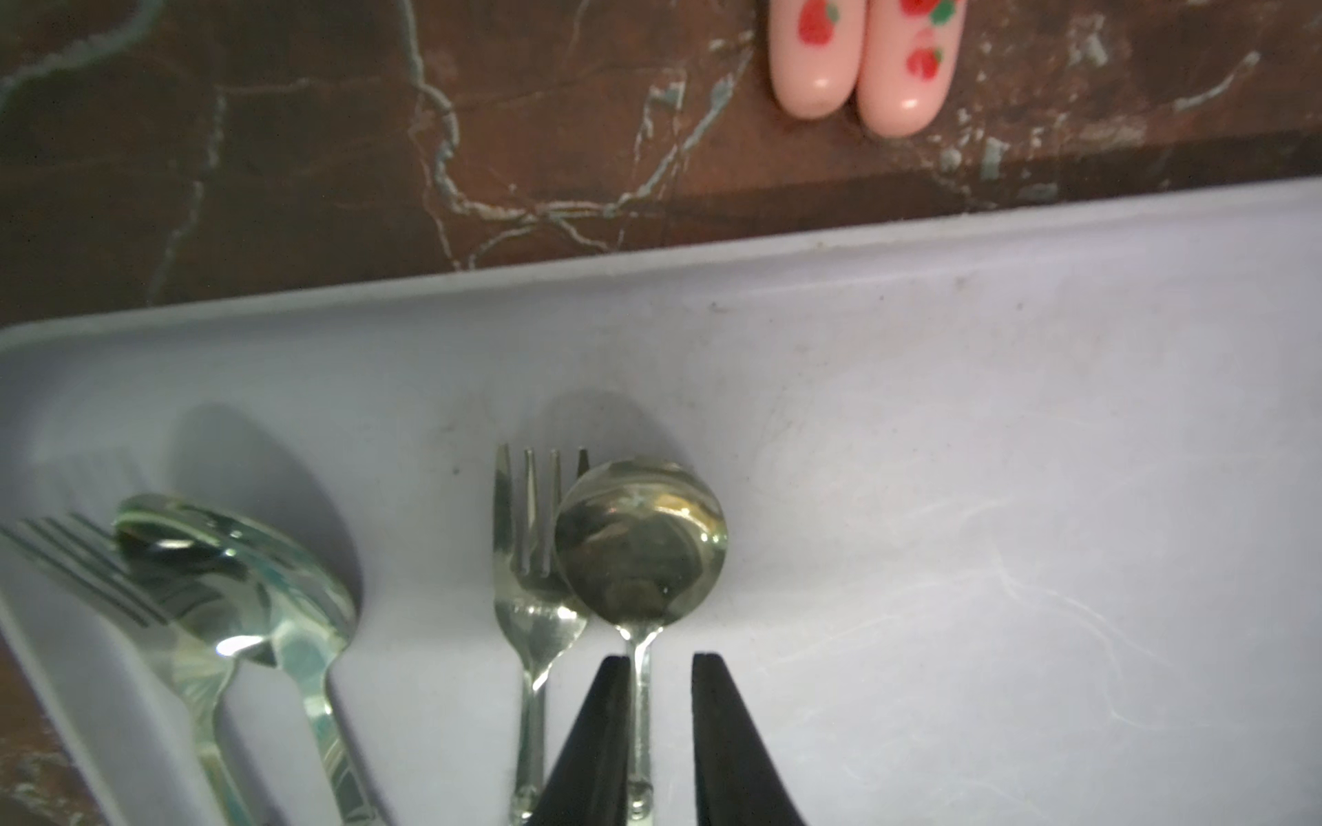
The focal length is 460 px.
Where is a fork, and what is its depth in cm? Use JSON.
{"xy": [539, 609], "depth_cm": 10.8}
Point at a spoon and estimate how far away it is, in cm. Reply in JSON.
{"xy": [250, 592], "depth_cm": 9.2}
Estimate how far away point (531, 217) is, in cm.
9.2
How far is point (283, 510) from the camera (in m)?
0.104
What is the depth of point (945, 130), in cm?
8.9
